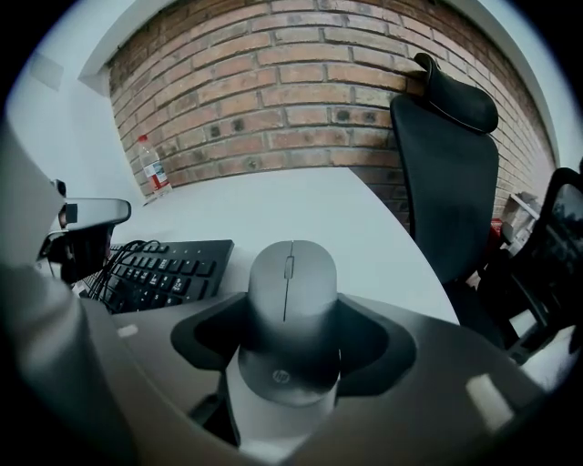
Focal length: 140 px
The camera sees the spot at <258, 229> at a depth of 7.5 inches.
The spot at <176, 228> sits 8.6 inches from the camera.
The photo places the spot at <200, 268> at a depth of 4.3 inches.
